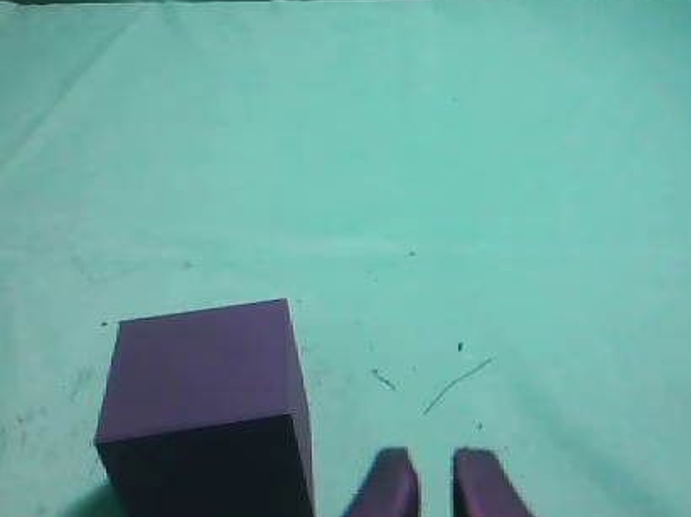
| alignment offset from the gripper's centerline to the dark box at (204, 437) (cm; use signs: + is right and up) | -6.2, -6.9 |
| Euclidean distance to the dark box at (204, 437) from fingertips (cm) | 13.4 |
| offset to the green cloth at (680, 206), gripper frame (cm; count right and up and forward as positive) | +13.0, -6.9, +28.2 |
